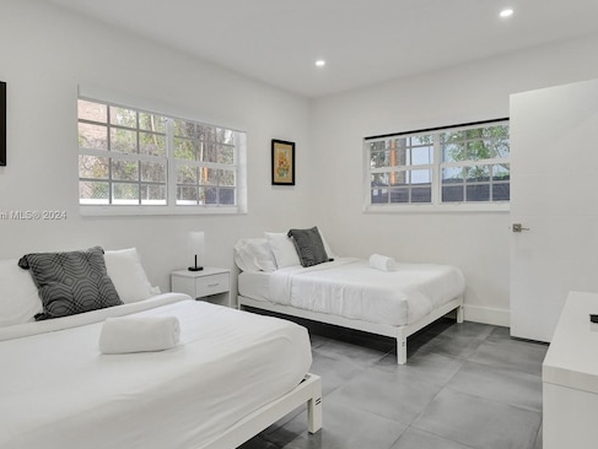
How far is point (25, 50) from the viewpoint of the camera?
2.74 meters

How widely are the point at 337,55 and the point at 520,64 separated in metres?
1.76

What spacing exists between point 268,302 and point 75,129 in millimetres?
2295

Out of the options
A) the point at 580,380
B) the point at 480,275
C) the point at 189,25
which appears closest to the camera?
the point at 580,380

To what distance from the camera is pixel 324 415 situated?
2.31m

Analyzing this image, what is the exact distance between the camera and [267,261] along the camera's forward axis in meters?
4.17

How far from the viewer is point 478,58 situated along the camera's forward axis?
391 centimetres

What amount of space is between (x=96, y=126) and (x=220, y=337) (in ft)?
7.52

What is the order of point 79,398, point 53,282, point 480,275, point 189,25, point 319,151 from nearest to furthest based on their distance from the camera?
point 79,398 < point 53,282 < point 189,25 < point 480,275 < point 319,151

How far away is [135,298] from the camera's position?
2689 millimetres

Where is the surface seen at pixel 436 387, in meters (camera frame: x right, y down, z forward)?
(0.92, 1.09, 2.65)

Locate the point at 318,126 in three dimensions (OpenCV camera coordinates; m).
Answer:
(0.27, -1.33, 5.29)

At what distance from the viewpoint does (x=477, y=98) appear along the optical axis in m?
4.00

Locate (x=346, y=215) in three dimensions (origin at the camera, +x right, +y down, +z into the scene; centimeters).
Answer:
(62, -12, 507)

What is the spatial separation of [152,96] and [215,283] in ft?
5.87

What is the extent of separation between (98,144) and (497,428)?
3459mm

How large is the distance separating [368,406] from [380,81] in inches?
143

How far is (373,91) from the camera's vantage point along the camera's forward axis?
475cm

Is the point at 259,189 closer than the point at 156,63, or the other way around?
the point at 156,63

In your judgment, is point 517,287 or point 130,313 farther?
point 517,287

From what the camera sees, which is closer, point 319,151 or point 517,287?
point 517,287

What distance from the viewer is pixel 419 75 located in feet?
14.4

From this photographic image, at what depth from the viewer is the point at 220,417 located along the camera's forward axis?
63.0 inches
